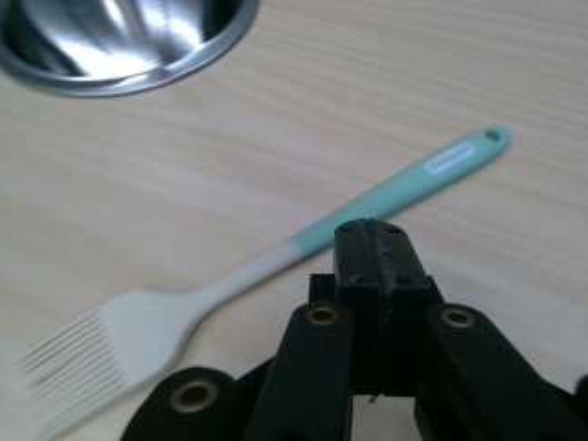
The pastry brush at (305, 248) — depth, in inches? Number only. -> 5.9
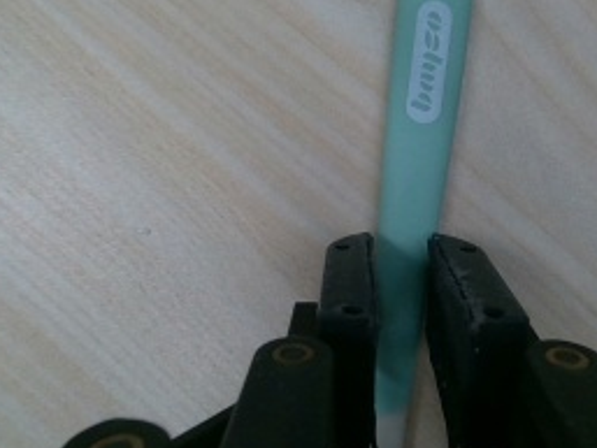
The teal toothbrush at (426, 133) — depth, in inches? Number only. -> 4.2
